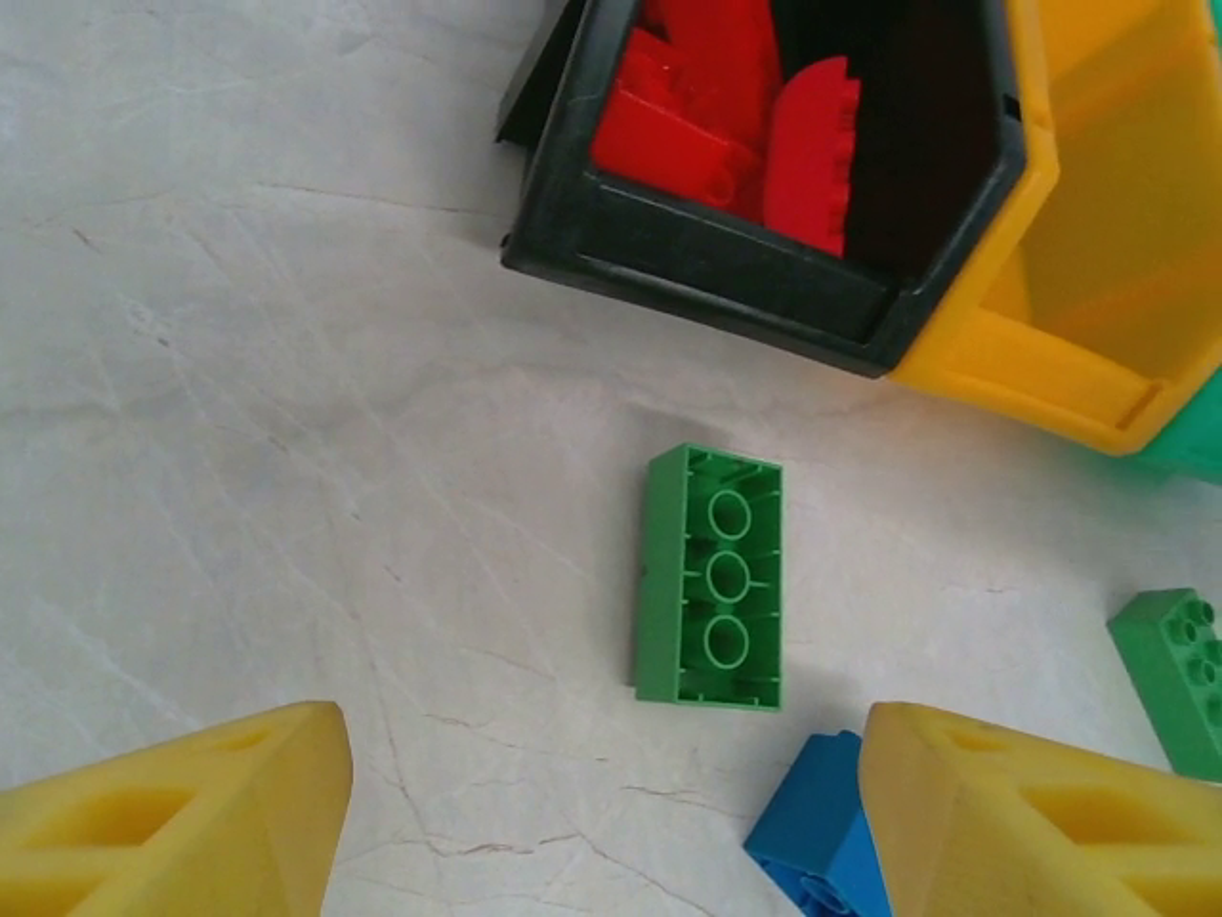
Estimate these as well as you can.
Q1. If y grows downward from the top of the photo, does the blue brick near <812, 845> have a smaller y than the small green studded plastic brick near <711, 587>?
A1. no

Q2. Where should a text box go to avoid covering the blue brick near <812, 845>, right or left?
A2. left

